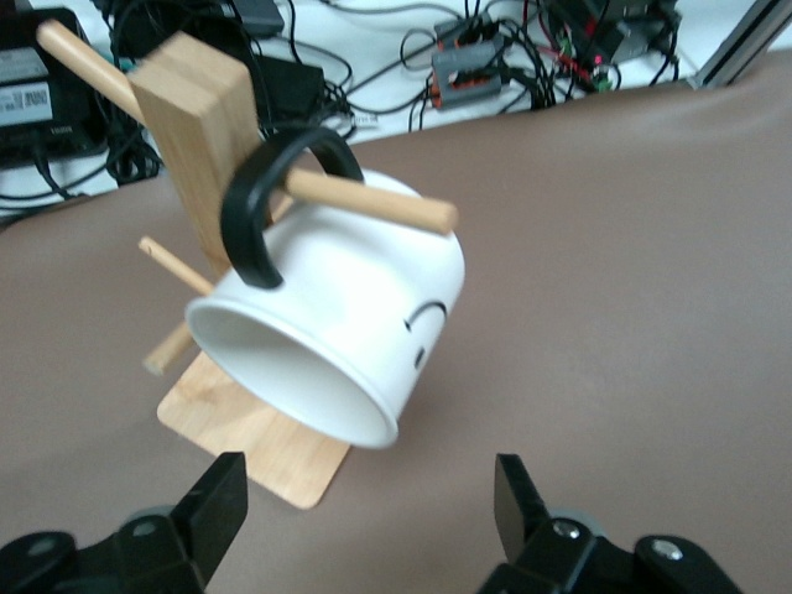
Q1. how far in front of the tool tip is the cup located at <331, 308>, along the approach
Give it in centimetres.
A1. 0.6 centimetres.

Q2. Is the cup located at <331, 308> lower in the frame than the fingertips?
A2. No.

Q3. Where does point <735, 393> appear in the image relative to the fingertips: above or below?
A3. Above.

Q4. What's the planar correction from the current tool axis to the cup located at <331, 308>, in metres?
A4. Left: 0.013 metres / up: 0.060 metres.

